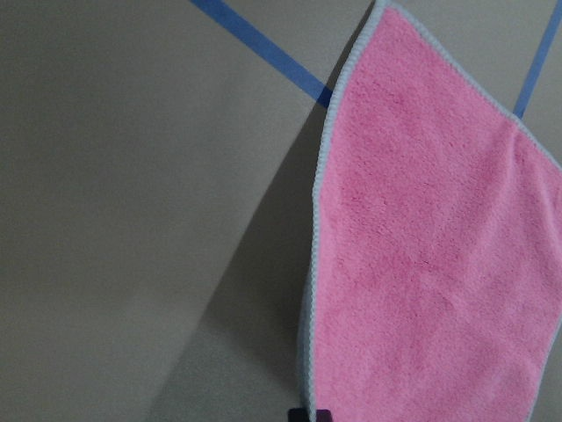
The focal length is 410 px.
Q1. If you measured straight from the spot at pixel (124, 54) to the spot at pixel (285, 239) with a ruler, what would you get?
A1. 4.5 in.

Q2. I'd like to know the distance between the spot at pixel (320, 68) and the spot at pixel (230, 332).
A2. 5.7 in.

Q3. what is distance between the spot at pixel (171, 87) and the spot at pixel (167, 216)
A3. 2.3 in.

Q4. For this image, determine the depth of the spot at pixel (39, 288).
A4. 6.6 in.

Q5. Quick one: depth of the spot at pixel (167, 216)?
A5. 7.4 in.

